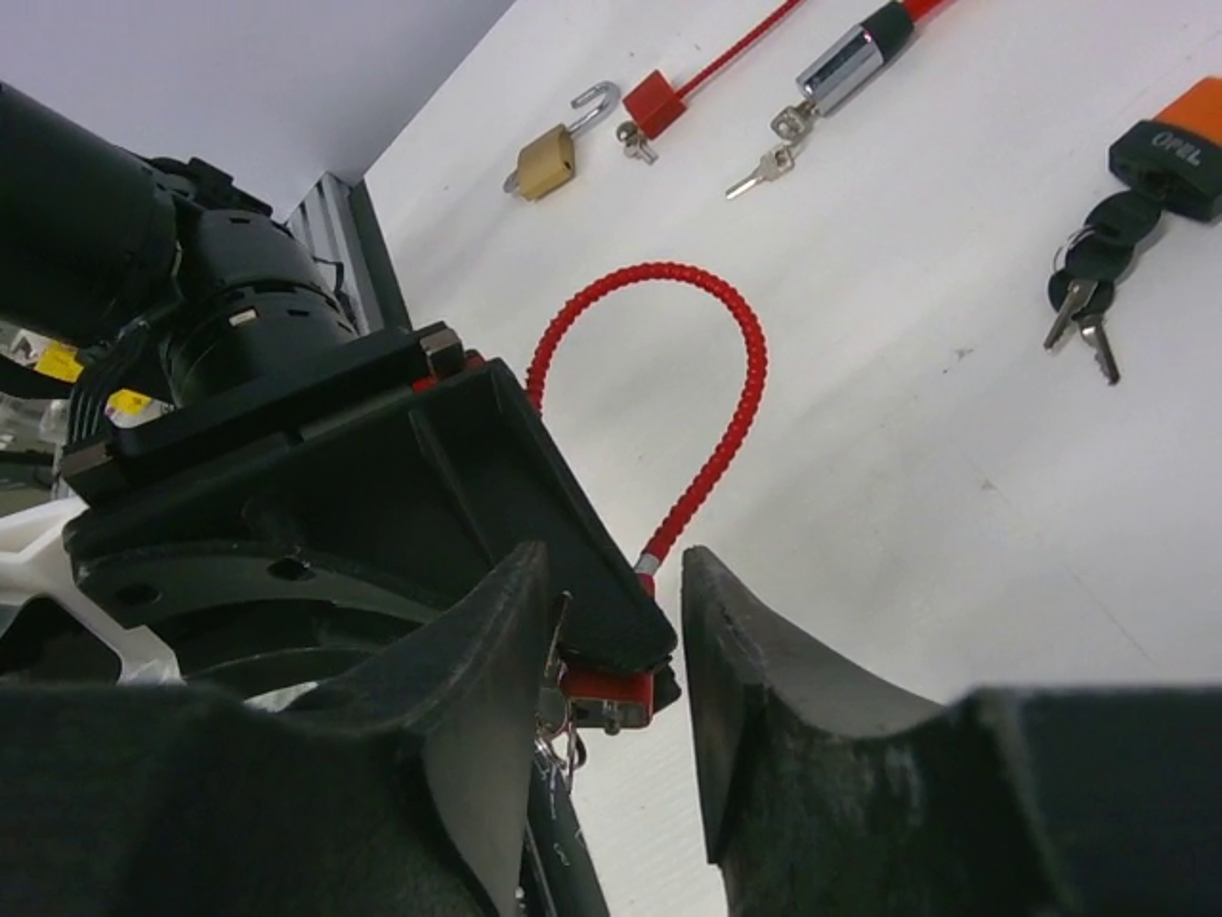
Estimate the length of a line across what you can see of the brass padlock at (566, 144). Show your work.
Real size ≈ 10.0 cm
Opposite edges: (516, 193), (619, 94)
Apparent size = √((619 − 516)² + (193 − 94)²) = 143 px
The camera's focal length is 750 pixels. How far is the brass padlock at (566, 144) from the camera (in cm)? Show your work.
Depth = focal length × real size ÷ apparent size = 750 × 10.0 ÷ 143 = 52.4 cm
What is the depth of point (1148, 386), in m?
0.273
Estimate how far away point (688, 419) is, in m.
0.394
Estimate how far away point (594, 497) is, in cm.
41.5
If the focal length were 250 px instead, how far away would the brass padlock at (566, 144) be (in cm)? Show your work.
Depth = focal length × real size ÷ apparent size = 250 × 10.0 ÷ 143 = 17.5 cm
